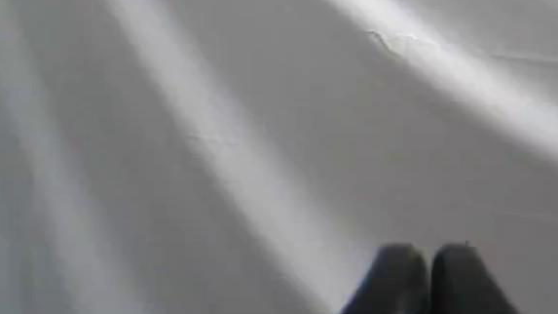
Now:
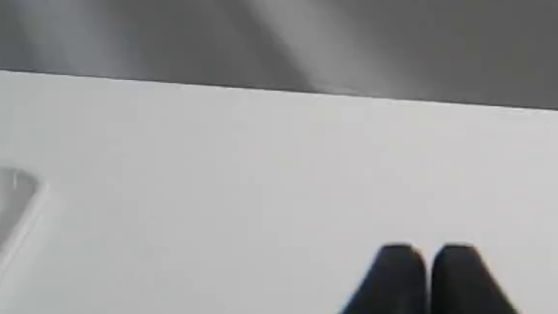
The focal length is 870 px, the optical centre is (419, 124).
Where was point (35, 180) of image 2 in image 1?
out of view
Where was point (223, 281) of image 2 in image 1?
out of view
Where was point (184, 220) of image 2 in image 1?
out of view
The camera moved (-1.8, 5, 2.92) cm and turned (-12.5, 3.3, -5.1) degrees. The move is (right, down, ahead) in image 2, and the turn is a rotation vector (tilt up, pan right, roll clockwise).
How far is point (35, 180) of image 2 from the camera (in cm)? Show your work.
In image 1: out of view, so can't triangulate
Depth by eye: about 52.2 cm
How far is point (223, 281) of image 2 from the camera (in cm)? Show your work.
In image 1: out of view, so can't triangulate
Depth by eye: about 46.1 cm
